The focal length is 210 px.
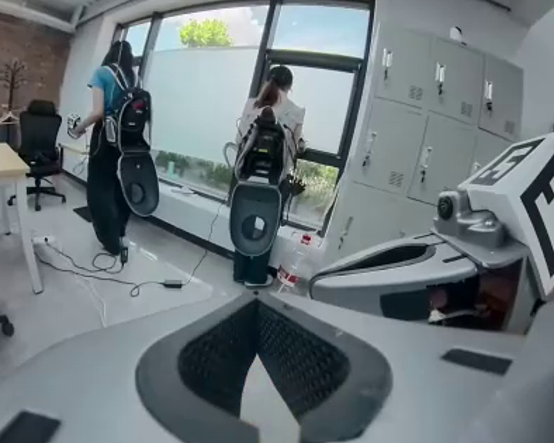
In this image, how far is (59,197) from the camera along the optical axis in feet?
5.87

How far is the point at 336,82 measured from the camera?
1.56 m

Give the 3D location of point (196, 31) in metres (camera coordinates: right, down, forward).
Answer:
(-0.877, -2.152, 1.722)

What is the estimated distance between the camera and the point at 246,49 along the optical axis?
5.491 feet

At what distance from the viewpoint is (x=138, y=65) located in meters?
1.94

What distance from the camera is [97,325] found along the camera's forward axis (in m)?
0.85

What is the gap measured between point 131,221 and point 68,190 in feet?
4.24

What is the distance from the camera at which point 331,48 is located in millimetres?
1500

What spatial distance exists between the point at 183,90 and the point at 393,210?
7.669 feet

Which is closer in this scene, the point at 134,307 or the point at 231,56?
the point at 134,307

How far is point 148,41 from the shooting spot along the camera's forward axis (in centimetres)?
179.9

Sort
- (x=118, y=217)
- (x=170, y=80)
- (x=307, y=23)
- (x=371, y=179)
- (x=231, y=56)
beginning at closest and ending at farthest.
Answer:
(x=371, y=179)
(x=118, y=217)
(x=307, y=23)
(x=231, y=56)
(x=170, y=80)

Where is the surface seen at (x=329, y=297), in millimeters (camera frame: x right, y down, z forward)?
(37, 53, 147)

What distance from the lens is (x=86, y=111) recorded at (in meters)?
2.06

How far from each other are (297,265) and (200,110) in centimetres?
182.0

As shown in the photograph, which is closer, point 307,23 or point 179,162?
point 307,23

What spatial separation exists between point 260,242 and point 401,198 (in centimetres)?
86.1

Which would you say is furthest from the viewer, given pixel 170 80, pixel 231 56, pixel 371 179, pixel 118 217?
pixel 170 80

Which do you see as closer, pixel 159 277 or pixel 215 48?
pixel 159 277

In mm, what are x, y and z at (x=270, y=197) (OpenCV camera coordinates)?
(-38, -147, 1296)

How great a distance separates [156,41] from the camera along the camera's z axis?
1.85 meters

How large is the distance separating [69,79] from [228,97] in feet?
9.82

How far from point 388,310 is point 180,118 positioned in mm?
2531
